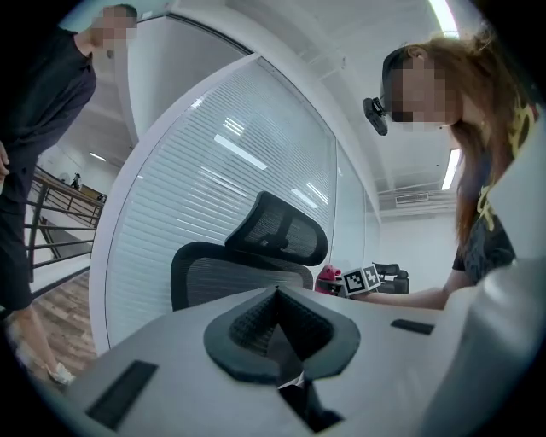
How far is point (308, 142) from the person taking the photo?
87.4cm

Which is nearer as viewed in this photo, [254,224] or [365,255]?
[254,224]

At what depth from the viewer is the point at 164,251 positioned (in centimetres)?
29.5

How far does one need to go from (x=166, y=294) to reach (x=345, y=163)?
5.865 ft

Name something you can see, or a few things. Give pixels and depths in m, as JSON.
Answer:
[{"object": "pink cloth", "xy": [329, 276], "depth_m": 0.399}, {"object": "chair", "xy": [247, 264], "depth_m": 0.368}]

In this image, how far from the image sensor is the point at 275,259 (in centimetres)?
43.5

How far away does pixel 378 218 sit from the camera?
2884 millimetres

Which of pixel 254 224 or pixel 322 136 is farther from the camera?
pixel 322 136

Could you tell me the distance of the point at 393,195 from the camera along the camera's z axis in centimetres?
282.7

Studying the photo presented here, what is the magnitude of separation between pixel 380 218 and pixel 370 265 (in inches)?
165.29

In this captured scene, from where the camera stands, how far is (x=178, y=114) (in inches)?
11.83

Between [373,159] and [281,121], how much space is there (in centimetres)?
276.1

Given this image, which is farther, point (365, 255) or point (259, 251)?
point (365, 255)

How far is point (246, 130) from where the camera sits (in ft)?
1.717

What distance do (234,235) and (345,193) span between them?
1.254m

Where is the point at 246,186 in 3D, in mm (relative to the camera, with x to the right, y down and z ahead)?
(-120, -136, 507)

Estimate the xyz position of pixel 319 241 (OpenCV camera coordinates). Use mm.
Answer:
(158, 80, 448)

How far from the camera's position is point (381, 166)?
7.778ft
